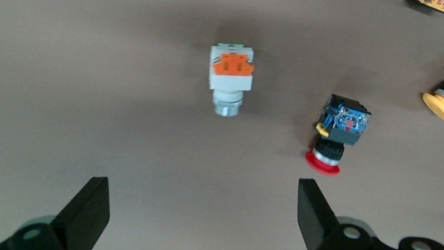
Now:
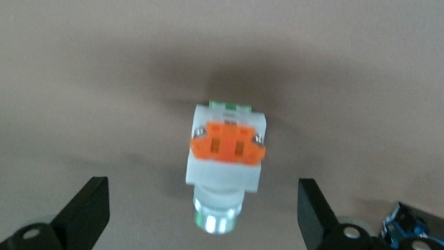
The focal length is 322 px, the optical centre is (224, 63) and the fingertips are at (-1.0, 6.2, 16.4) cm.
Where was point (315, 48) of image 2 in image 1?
[278, 7]
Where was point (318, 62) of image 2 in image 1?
[281, 15]
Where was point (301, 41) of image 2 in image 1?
[271, 3]
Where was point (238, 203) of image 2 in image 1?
[240, 98]
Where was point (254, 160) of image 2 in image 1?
[248, 73]
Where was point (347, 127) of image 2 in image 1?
[299, 52]
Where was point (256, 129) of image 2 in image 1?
[248, 55]
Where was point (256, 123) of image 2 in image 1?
[247, 52]
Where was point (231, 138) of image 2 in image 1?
[235, 61]
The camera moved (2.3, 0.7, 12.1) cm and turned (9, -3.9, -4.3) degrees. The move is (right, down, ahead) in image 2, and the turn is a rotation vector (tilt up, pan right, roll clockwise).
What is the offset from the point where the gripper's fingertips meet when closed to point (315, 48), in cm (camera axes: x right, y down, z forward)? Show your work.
Same point in image 1: (278, 7)
Lens distortion: small, but the shift is too small to rely on once the turn is undone
Estimated depth ≈ 17.0 cm
Right of the camera = (x − centre x) × depth ÷ focal length = (315 − 224) × 17.0 ÷ 322 = 4.8 cm
Down from the camera = (y − centre y) × depth ÷ focal length = (48 − 63) × 17.0 ÷ 322 = -0.8 cm
From the fingertips = (right, down, depth) − fingertips = (4.8, -0.8, 17.0) − (-1.0, 6.2, 16.4) = (5.8, -7.0, 0.6) cm
Would closing now pinch that exact spot? no
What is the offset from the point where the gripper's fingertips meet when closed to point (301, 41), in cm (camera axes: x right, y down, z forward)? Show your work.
Same point in image 1: (271, 3)
Lens distortion: small
With the camera's turn undone = (271, 3) rotated by (-9, 3.9, 4.3) degrees = (295, 58)
Disparity in y = 58 − 41 = 17 px
Pixels from centre = 58 − 63 = -5 px
Depth = (focal length × move down − pixels from centre × move ahead) ÷ disparity = (322 × 0.7 − (-5) × 12.1) ÷ 17 = (225.4 − (-60.5)) ÷ 17 = 285.9 ÷ 17 = 16.8 cm
Right of the camera = (x − centre x) × depth ÷ focal length = (301 − 224) × 16.8 ÷ 322 = 4.0 cm
Down from the camera = (y − centre y) × depth ÷ focal length = (41 − 63) × 16.8 ÷ 322 = -1.1 cm
From the fingertips = (right, down, depth) − fingertips = (4.0, -1.1, 16.8) − (-1.0, 6.2, 16.4) = (5.0, -7.3, 0.4) cm
Would closing now pinch that exact spot? no
